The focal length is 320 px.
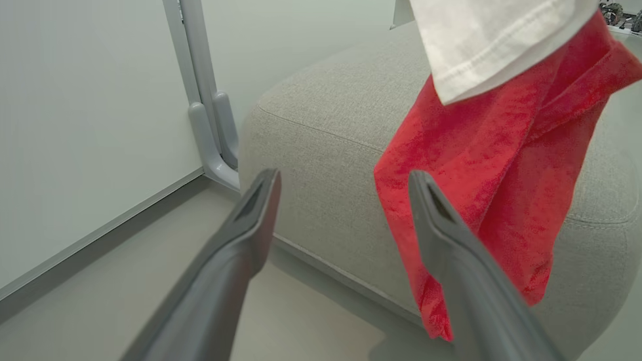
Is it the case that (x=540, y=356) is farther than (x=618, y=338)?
No

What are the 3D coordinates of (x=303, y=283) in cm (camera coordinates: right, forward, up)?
(-3.3, 63.2, -20.4)

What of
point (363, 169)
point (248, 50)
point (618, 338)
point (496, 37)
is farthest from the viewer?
point (248, 50)

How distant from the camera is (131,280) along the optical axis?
63.9cm

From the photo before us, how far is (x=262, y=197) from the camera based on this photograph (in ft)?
0.33

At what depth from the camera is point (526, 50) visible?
0.582ft

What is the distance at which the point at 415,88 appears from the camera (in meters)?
0.48

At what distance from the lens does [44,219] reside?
0.56m

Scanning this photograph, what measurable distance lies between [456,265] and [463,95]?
0.16 meters

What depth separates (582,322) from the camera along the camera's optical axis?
32.1 centimetres

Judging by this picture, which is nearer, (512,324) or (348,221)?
(512,324)

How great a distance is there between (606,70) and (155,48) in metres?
0.69

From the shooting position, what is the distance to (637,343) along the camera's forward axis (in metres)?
0.50

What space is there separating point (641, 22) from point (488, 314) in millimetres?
3094

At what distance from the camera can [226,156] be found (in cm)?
82.8

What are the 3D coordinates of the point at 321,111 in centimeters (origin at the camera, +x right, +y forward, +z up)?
(0.2, 46.3, 10.2)

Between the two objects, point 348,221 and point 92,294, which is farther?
point 92,294

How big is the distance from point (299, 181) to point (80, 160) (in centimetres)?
42.2

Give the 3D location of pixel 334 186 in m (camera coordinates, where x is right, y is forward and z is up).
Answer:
(0.020, 0.436, -0.007)

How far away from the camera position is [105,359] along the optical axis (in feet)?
1.69

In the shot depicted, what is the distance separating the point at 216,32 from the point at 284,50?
9.15 inches

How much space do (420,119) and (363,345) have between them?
43.5cm

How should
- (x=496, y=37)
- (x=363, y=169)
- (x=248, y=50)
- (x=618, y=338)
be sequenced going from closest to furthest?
(x=496, y=37) → (x=363, y=169) → (x=618, y=338) → (x=248, y=50)
